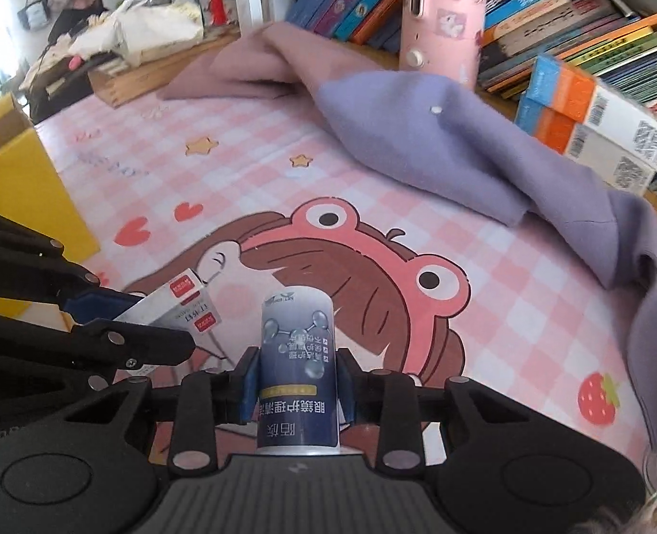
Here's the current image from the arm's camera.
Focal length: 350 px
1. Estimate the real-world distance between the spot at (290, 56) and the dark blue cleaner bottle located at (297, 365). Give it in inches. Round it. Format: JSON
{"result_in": 13}
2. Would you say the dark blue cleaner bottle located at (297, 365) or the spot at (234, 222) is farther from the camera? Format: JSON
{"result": "spot at (234, 222)"}
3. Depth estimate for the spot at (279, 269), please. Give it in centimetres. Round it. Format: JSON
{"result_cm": 23}
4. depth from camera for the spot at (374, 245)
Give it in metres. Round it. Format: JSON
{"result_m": 0.25}
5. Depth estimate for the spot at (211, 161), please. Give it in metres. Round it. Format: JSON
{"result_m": 0.31}
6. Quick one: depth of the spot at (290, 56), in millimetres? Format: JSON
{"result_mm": 318}
